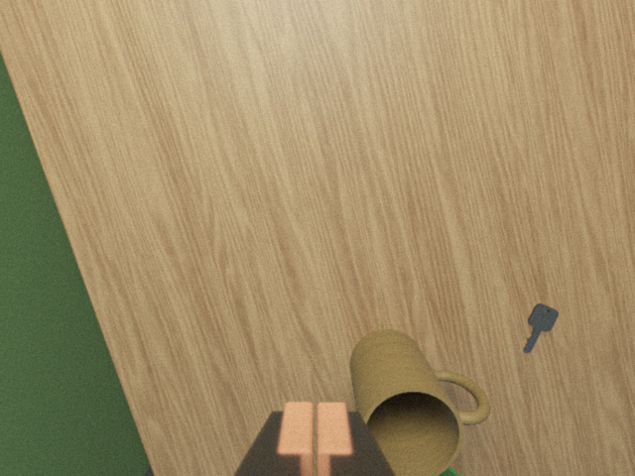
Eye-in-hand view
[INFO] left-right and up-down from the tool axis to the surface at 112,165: left 7.7 inches; up 3.1 inches
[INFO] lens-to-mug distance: 13.9 inches
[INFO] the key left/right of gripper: right
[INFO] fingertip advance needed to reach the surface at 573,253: 11.4 inches
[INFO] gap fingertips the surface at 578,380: 16.4 inches
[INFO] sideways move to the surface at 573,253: right 9.8 inches
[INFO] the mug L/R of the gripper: right
